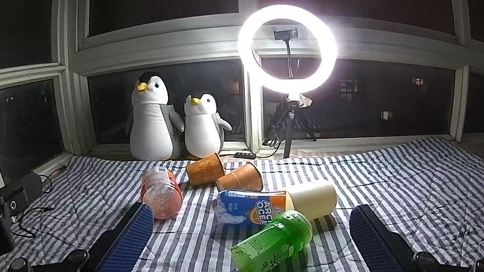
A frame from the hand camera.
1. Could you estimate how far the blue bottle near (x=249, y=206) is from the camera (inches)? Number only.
16
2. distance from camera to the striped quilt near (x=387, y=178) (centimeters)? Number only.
57
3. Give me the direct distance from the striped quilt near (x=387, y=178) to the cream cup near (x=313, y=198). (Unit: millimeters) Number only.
291
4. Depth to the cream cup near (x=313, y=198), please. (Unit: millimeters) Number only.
420
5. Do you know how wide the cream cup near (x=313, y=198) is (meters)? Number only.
0.07
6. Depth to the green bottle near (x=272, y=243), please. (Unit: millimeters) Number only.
317
